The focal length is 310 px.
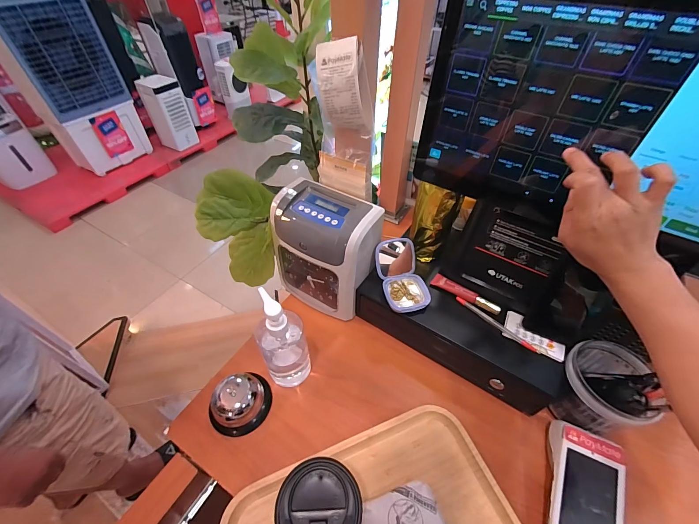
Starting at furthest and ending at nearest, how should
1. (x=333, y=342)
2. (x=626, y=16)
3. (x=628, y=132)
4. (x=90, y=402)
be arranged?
(x=90, y=402) > (x=333, y=342) > (x=628, y=132) > (x=626, y=16)

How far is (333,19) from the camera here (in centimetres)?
39.6

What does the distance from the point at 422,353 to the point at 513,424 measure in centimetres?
17.2

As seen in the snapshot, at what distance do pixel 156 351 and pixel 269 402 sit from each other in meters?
1.338

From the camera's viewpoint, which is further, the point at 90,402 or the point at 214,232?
the point at 90,402

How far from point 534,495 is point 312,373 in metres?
0.364

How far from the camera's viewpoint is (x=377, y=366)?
537 millimetres

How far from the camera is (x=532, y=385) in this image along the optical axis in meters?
0.439

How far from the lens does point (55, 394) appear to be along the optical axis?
637 mm

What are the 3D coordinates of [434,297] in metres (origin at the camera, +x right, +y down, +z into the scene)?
(0.148, 0.062, 0.535)

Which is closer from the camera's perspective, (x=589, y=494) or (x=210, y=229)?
(x=589, y=494)

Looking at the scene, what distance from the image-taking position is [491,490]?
1.355ft

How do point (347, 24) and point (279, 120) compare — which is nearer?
point (347, 24)

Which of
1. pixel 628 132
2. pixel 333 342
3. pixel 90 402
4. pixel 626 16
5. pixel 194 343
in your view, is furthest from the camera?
pixel 194 343

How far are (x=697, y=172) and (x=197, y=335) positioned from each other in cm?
180.9

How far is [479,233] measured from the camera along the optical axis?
48.3 cm

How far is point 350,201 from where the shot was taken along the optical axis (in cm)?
52.4

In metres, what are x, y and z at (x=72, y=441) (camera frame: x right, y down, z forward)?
(-0.592, 0.384, 0.655)

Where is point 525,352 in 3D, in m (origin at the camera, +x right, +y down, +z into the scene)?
(0.274, 0.141, 0.478)

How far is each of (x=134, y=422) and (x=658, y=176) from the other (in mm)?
1665

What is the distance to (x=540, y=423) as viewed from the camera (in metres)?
0.485

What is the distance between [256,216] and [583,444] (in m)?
0.657

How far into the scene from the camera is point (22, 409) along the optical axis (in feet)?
1.848
